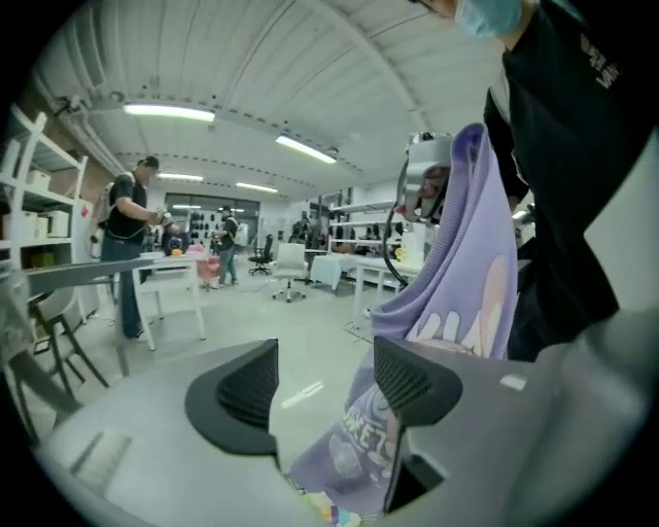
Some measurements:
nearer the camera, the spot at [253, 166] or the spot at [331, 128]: the spot at [331, 128]
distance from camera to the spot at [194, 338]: 112 cm
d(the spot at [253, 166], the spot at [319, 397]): 461 cm
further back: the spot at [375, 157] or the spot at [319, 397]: the spot at [375, 157]
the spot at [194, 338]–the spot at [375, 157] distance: 423 cm
